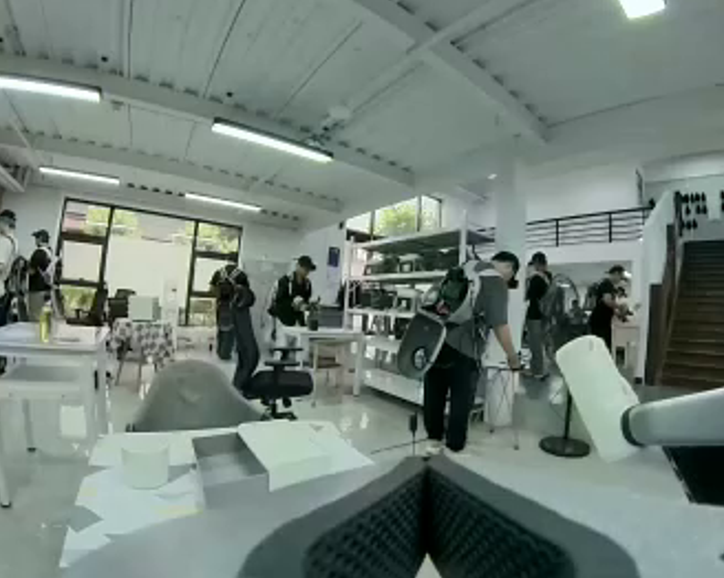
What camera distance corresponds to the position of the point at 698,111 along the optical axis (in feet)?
5.447

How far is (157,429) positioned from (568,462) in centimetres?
260.1

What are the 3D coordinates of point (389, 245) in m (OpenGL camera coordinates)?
(0.321, 0.515, -3.944)

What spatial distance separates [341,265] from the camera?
5.800 meters

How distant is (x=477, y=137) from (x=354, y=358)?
2966mm

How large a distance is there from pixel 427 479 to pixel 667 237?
6340 mm

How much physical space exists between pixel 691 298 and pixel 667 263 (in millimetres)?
709

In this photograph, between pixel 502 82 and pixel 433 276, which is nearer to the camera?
pixel 502 82

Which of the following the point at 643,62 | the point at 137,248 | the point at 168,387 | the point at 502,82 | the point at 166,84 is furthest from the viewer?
the point at 137,248

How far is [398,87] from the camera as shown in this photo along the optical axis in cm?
266.3

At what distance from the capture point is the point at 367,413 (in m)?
3.228

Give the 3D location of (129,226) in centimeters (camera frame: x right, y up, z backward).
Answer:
(-392.3, 104.5, -514.9)

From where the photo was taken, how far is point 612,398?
16.6 centimetres

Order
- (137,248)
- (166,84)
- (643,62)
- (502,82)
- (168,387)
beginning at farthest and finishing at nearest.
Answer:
1. (137,248)
2. (166,84)
3. (502,82)
4. (643,62)
5. (168,387)

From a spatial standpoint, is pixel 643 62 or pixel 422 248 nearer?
pixel 643 62

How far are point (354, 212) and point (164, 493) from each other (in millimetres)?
5190

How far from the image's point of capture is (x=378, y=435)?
2.663 metres

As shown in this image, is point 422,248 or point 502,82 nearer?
point 502,82

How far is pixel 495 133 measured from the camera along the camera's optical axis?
3.145 meters

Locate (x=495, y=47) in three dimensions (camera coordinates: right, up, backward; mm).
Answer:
(896, 1758, -1966)

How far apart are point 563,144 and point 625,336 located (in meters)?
2.760

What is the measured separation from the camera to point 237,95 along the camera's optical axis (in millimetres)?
2979

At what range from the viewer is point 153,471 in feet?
1.949
